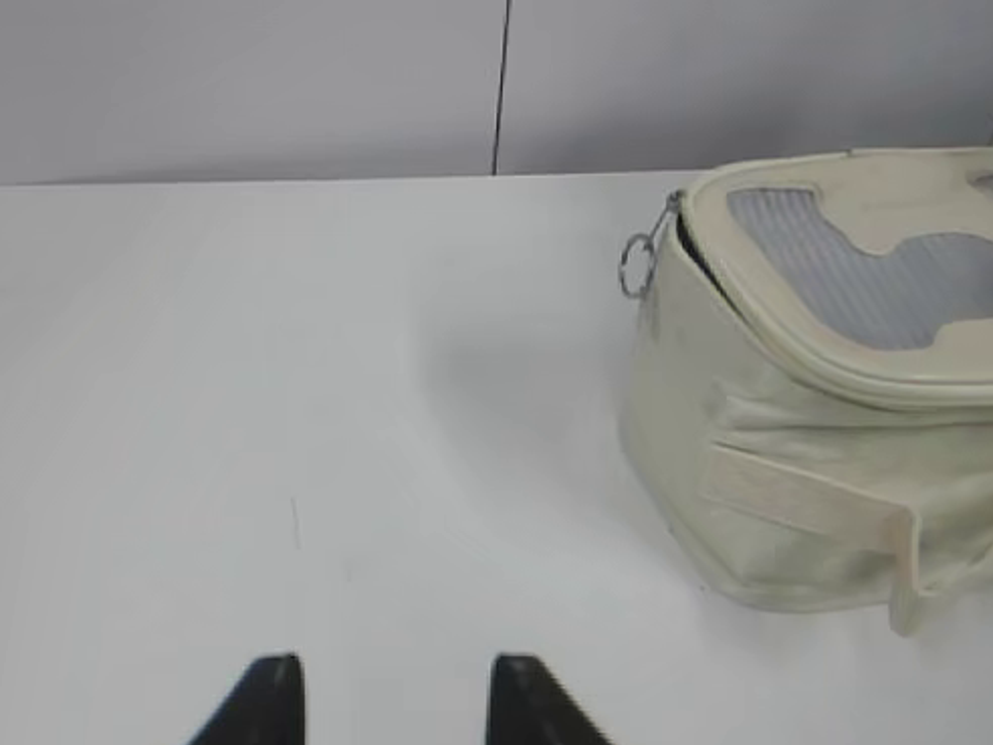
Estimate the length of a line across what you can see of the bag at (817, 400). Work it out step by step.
Real span ≈ 20.4 cm
Opposite edges: (817, 156), (817, 610)
Span in the image = 610 - 156 = 454 px
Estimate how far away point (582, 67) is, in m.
0.714
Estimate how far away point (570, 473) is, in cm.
50.8
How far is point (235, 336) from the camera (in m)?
0.596
